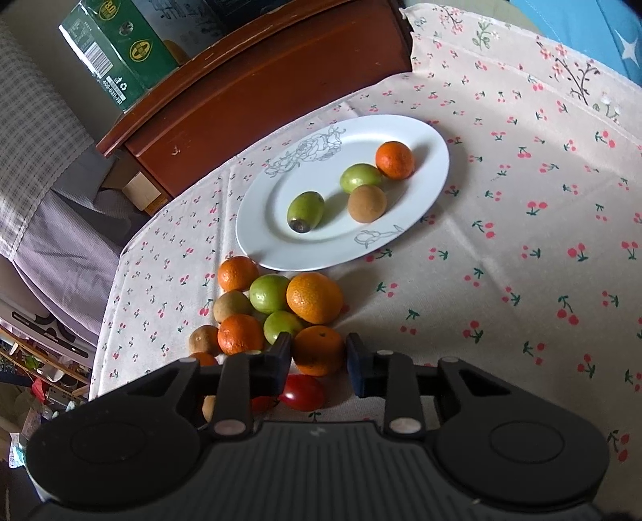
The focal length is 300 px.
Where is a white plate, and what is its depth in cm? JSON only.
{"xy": [315, 163], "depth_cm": 29.9}
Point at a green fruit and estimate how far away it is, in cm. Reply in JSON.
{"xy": [306, 209], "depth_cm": 22.5}
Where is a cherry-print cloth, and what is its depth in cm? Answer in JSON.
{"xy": [518, 275], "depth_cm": 14.2}
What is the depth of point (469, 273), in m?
0.160
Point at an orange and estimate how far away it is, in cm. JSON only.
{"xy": [315, 297], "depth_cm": 17.2}
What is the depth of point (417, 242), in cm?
19.1
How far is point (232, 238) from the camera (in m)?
0.293
